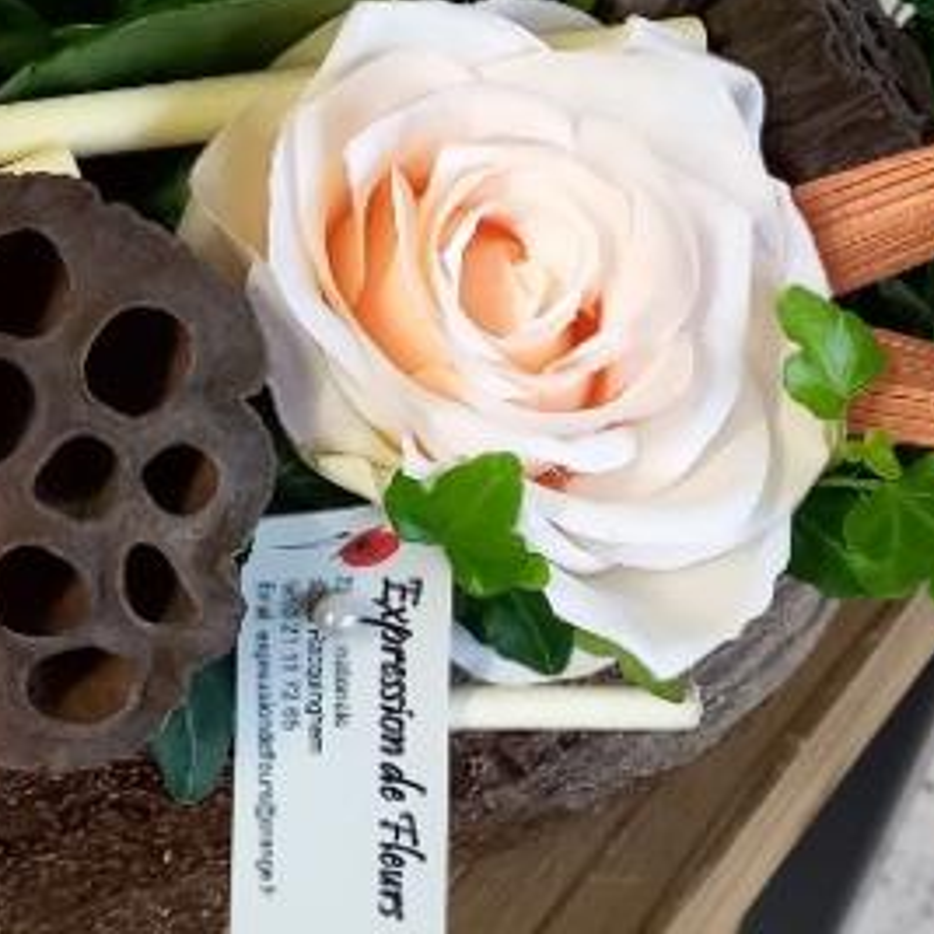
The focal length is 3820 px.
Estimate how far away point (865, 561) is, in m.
0.66
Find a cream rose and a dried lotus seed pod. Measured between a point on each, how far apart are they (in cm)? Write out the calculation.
Cream rose: at (540, 295), depth: about 63.3 cm
Dried lotus seed pod: at (8, 484), depth: about 61.5 cm
Gap across the image: about 9.2 cm
Depth gap = 63.3 - 61.5 = 1.8 cm
Straight-line distance = sqrt(gap across the image^2 + depth gap^2) = sqrt(9.2^2 + 1.8^2) = 9.4 cm
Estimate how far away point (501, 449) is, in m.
0.62
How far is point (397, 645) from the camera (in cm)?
66.8
